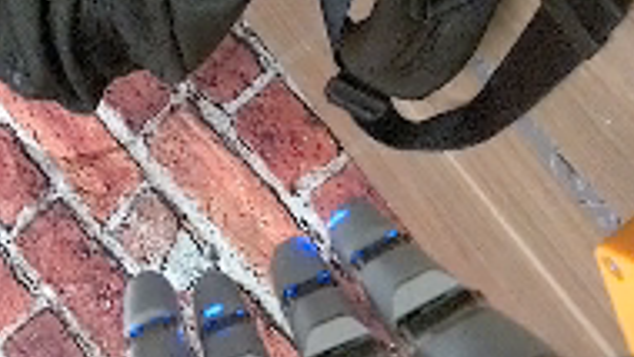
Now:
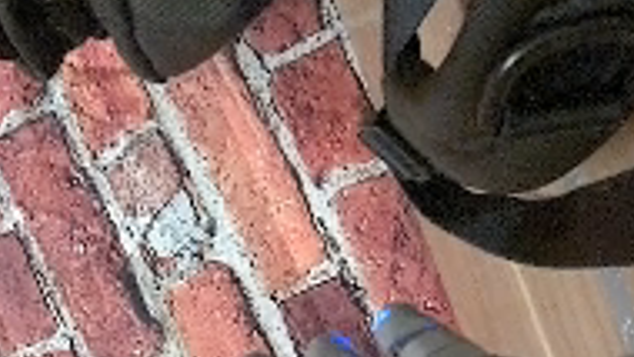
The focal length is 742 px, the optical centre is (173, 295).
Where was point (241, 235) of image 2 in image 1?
[241, 252]
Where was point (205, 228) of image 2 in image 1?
[208, 256]
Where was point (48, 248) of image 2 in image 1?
[80, 312]
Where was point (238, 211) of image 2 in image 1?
[233, 234]
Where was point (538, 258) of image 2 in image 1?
[474, 138]
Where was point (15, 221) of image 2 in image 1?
[47, 298]
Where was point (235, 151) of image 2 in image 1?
[218, 187]
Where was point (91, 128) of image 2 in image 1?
[95, 202]
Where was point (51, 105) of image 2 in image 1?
[56, 193]
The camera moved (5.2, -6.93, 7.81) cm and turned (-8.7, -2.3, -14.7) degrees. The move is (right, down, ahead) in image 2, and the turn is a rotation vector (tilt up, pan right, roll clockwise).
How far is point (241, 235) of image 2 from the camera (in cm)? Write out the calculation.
Match in image 1: (241, 252)
Lens distortion: small
Without the rotation = (241, 252) rotated by (8.7, 2.3, 14.7) degrees = (296, 161)
Parallax in y = 161 − 235 = -74 px
Pixels from centre = 161 − 295 = -134 px
Depth = (focal length × move down − pixels from centre × move ahead) / parallax = (742 × (-6.93) − (-134) × 7.81) / (-74) = (-5142.06 − (-1046.54)) / (-74) = -4095.52 / (-74) = 55.3 cm
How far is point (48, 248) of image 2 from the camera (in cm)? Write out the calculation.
Match in image 1: (80, 312)
Lens distortion: small
Without the rotation = (80, 312) rotated by (8.7, 2.3, 14.7) degrees = (122, 180)
Parallax in x = 122 − 48 = 74 px
Pixels from centre = 122 − 173 = -51 px
Depth = (focal length × move right − pixels from centre × move ahead) / parallax = (742 × 5.2 − (-51) × 7.81) / 74 = (3858.4 − (-398.31)) / 74 = 4256.71 / 74 = 57.5 cm
